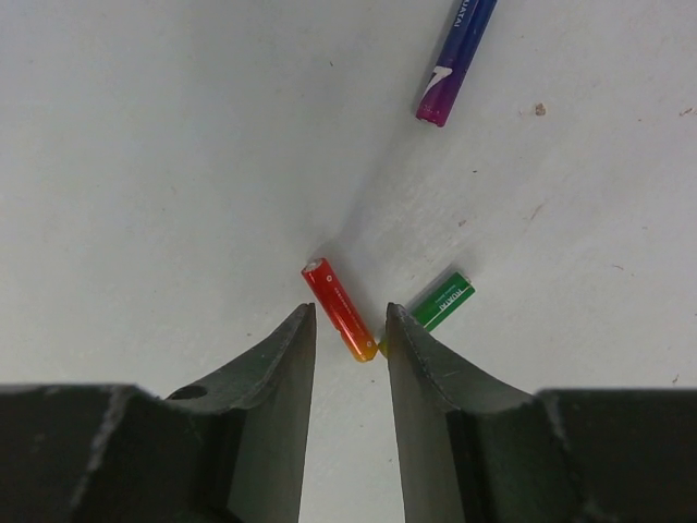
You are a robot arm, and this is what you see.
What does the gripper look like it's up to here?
It seems to be reaching down to pick up one of the batteries.
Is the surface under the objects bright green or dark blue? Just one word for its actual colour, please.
White
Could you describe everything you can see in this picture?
Two dark gripper fingers reach in from the bottom over a whitish, slightly speckled surface. A red and orange battery and a green battery lie near the fingertips, with the green one partly hidden by the right finger. Another battery, blue fading to purple, lies at the top edge and is partly cut off.
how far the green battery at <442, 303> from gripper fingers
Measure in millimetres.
37mm
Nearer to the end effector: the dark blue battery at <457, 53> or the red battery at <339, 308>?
the red battery
